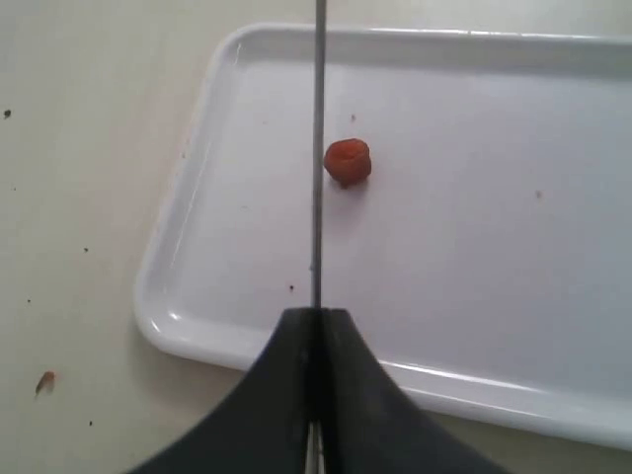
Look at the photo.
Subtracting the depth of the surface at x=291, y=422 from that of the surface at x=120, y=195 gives 8.0 in.
